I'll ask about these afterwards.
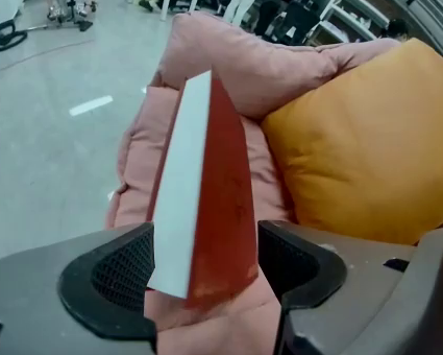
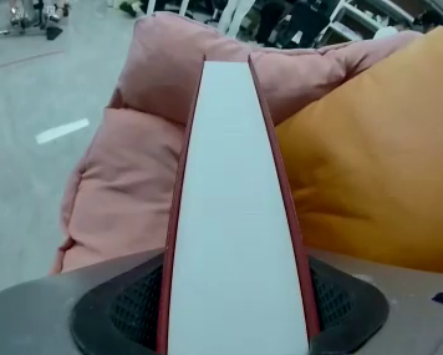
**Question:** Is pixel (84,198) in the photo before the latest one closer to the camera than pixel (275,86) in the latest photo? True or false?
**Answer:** False.

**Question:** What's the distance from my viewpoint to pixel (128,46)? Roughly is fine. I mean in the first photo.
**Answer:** Approx. 932 mm.

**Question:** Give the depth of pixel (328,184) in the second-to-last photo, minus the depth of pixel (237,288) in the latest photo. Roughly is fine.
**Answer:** 164 mm.

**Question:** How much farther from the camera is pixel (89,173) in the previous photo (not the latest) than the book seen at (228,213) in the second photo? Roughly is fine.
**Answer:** 442 mm.

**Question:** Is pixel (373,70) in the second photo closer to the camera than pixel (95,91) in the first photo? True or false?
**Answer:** True.

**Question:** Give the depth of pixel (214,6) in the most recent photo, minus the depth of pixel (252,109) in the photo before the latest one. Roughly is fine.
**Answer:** 2338 mm.

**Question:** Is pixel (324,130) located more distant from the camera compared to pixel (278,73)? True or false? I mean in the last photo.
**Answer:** False.

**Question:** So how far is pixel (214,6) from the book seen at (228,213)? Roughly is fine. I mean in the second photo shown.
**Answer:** Approx. 4071 mm.

